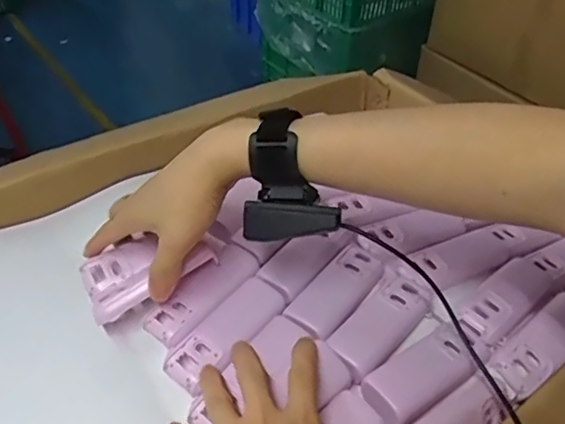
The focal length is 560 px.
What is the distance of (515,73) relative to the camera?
150.9 centimetres

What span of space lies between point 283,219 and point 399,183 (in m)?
0.091

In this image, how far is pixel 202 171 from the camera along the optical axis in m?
0.402

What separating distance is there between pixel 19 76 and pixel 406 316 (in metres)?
2.101

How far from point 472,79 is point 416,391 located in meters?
1.247

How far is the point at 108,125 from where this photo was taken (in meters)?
1.881

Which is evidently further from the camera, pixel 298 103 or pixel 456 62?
pixel 456 62

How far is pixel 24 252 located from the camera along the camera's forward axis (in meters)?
0.522

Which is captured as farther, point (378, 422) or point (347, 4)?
point (347, 4)

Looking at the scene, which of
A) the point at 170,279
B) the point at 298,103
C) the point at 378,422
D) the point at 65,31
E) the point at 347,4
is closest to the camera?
the point at 378,422

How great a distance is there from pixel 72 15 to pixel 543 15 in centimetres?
184.8

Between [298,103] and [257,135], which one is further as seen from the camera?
[298,103]

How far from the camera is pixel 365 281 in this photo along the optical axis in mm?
479

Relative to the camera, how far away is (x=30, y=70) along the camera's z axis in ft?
7.021

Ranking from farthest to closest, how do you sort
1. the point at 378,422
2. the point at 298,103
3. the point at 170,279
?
the point at 298,103, the point at 170,279, the point at 378,422

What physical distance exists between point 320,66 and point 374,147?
1.395m

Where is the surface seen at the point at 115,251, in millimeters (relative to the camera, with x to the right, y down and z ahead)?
(-145, 34, 493)

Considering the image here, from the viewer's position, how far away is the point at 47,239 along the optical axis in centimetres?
53.1

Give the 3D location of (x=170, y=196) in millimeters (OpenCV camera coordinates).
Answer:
(-80, -11, 404)

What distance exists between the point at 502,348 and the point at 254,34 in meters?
1.935

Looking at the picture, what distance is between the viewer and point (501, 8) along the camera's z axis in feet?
4.450

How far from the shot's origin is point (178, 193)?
40.1 cm

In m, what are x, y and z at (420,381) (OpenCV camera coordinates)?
(0.101, 0.124, 0.410)
